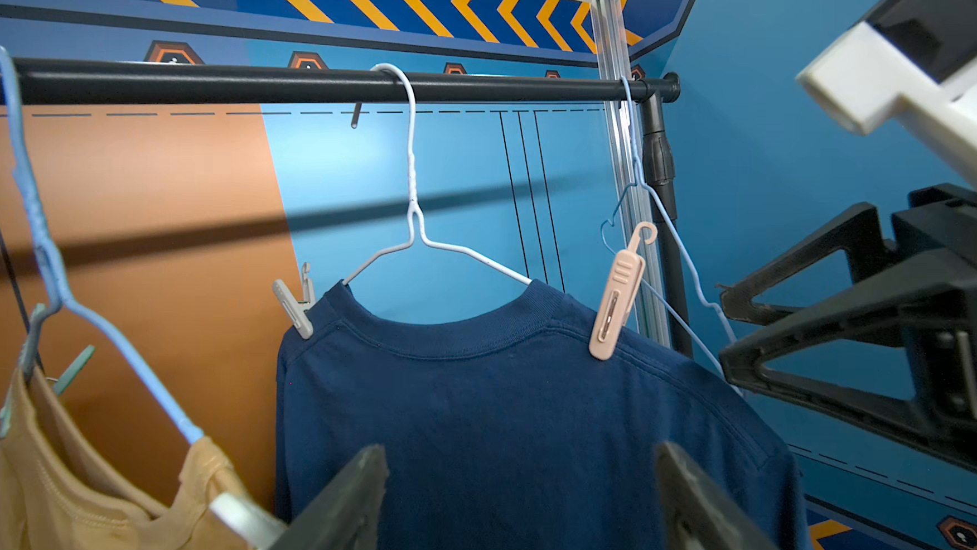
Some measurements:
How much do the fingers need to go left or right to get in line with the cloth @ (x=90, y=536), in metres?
Left by 0.210 m
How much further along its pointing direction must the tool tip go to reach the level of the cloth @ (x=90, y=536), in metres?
0.041 m
